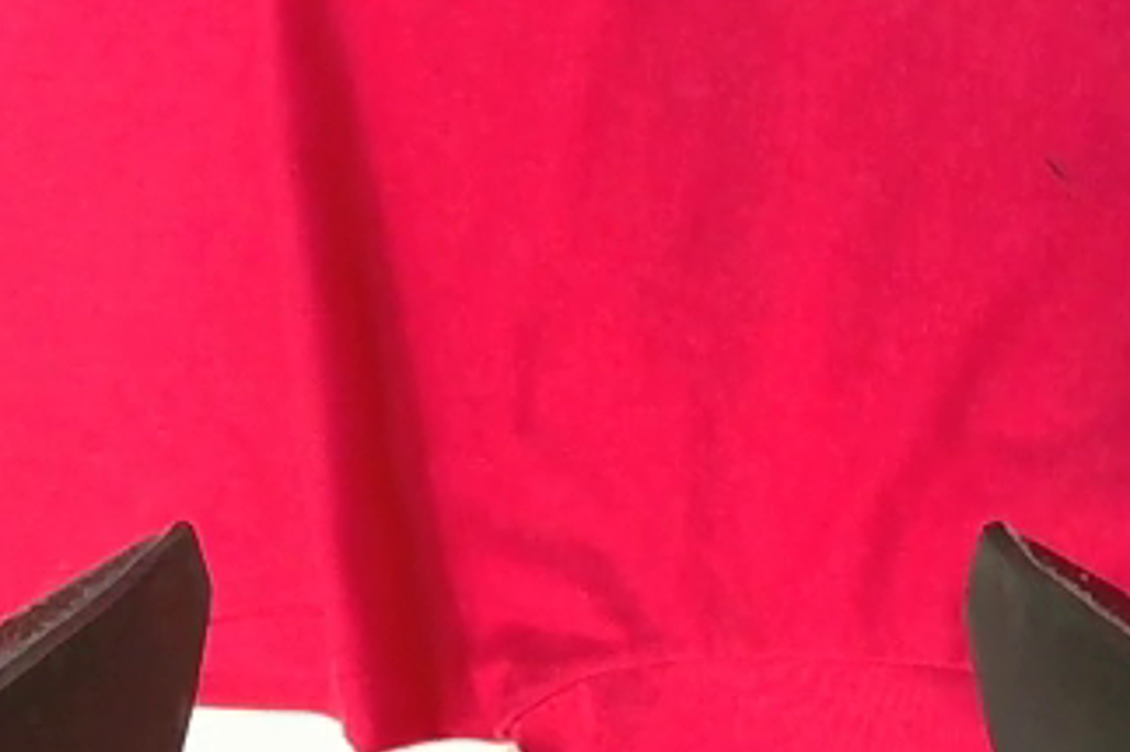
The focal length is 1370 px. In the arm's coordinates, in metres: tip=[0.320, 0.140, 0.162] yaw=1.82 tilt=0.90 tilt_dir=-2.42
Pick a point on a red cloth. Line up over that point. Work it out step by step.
Red cloth: pixel (599, 92)
Where the gripper would land: (949, 418)
Offset right in the image ≈ -0.080 m
Offset up in the image ≈ 0.069 m
Image right, in the arm's axes = (cos(yaw), sin(yaw)) = (cos(1.82), sin(1.82)) = (-0.247, 0.969)
Image up, in the arm's axes = (-sin(yaw), cos(yaw)) = (-0.969, -0.247)
Move = offset right × image right + offset up × image up = -0.080 × (-0.247, 0.969) + 0.069 × (-0.969, -0.247) = (-0.047, -0.095) m
Goal = tip + move = (0.320, 0.140) + (-0.047, -0.095) = (0.273, 0.045) m
Length of the move = √((-0.047)² + (-0.095)²) = 0.106 m
Lined up already (within 0.02 m)? 0.106 ≥ 0.02, so no
